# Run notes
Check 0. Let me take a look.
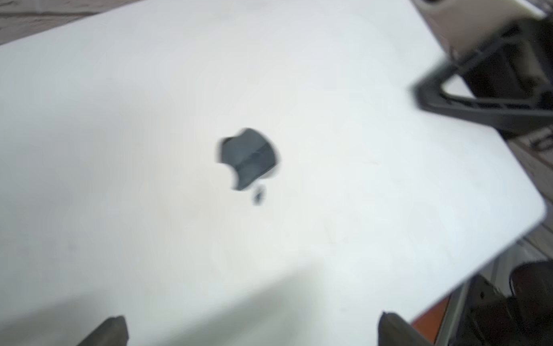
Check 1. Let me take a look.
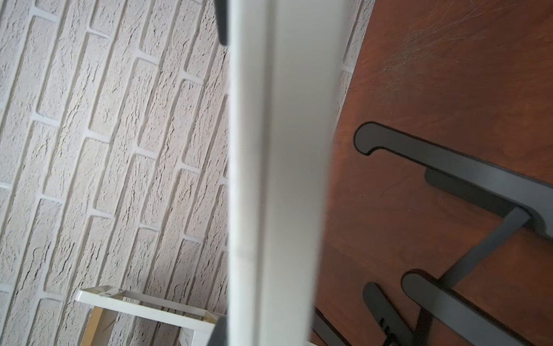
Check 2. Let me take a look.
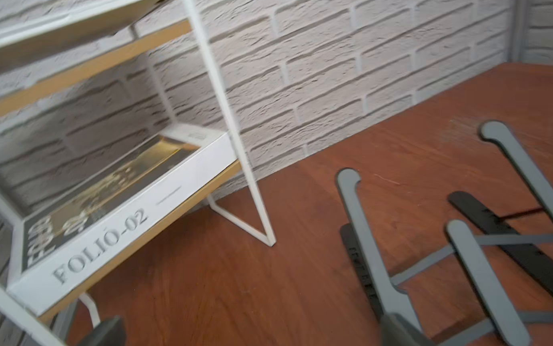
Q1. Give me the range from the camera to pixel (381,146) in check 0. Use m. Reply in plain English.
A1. The camera is separated from pixel (381,146) in check 0 by 0.169 metres.

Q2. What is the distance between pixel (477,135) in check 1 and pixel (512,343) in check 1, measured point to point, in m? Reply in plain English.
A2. The real-world distance between pixel (477,135) in check 1 and pixel (512,343) in check 1 is approximately 0.192 metres.

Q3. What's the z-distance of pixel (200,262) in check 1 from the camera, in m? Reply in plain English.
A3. Pixel (200,262) in check 1 is at a depth of 0.589 metres.

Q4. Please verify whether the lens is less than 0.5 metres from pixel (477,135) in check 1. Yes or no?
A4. yes

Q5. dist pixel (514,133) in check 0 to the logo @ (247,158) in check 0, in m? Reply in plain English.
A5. As the crow flies, pixel (514,133) in check 0 to the logo @ (247,158) in check 0 is 0.179 metres.

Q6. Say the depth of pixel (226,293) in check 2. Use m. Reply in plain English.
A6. From where the picture was taken, pixel (226,293) in check 2 is about 0.409 metres away.

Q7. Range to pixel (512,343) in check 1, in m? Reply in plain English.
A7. Seen from the camera, pixel (512,343) in check 1 lies at a depth of 0.184 metres.

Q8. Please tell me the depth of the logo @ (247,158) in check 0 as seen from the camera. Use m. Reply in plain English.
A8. The camera sees the logo @ (247,158) in check 0 at a depth of 0.150 metres.

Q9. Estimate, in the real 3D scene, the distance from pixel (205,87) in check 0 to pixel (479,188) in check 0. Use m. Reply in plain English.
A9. A straight line from pixel (205,87) in check 0 to pixel (479,188) in check 0 would be 0.180 metres long.

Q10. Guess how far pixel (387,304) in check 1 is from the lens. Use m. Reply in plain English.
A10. The range from the camera to pixel (387,304) in check 1 is 0.344 metres.

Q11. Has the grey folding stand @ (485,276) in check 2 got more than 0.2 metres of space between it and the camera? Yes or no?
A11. yes

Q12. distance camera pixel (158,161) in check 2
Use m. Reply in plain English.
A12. From where the picture was taken, pixel (158,161) in check 2 is about 0.346 metres away.

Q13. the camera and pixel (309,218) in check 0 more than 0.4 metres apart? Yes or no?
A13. no

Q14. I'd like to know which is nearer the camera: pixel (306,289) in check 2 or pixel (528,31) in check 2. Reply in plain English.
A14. Of pixel (306,289) in check 2 and pixel (528,31) in check 2, the lower depth value goes to pixel (306,289) in check 2.

